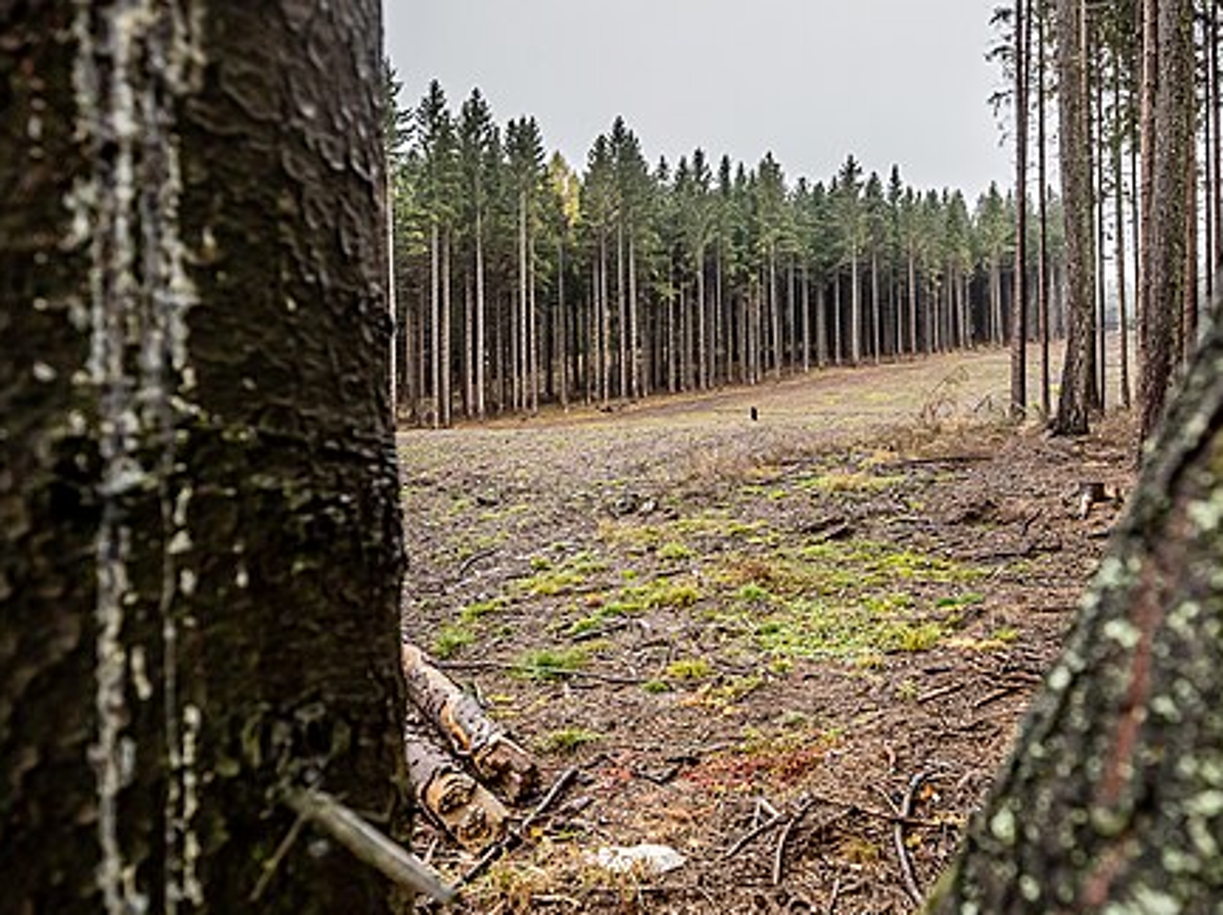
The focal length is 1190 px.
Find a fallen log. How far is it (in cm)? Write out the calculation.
Pixel: (467, 727)
Opposite edges: (402, 650), (529, 792)
Size in pixels = sqrt((529 - 402)**2 + (792 - 650)**2) = 191 px
Actual size ~ 79.2 cm
Distance = focal length * actual size / size in pixels = 1190 * 79.2 / 191 = 493.4 cm
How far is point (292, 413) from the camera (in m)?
2.98
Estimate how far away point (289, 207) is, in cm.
297.2
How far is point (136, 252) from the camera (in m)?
2.90
